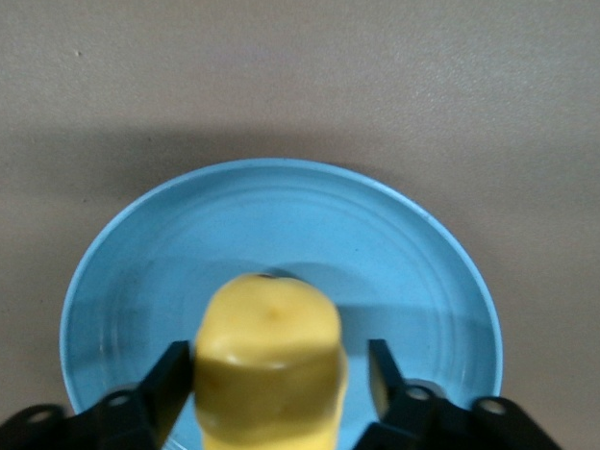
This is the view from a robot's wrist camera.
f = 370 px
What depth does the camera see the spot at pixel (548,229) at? 16.4 centimeters
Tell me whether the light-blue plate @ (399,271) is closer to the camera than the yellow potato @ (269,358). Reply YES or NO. NO
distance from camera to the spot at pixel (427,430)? 9.6 centimeters
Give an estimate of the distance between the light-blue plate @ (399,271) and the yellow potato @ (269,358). 6.7 centimeters
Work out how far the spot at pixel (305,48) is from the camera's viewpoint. 15.2 centimeters
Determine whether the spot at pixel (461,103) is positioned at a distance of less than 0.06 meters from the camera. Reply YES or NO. NO
